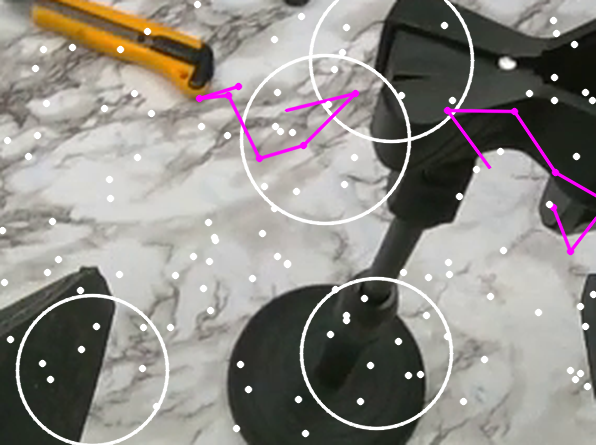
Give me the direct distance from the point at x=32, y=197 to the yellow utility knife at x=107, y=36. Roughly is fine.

Roughly 5 inches.

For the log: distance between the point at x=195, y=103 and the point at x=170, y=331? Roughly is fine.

Roughly 6 inches in a straight line.

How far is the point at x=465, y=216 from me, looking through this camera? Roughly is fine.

20 inches.

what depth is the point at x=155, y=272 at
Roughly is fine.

Its depth is about 19 inches.

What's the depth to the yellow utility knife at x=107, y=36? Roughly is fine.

About 21 inches.

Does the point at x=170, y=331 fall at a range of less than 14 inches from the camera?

No.

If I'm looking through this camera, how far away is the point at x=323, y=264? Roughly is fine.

20 inches or so.

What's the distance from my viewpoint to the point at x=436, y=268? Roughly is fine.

About 20 inches from the camera.

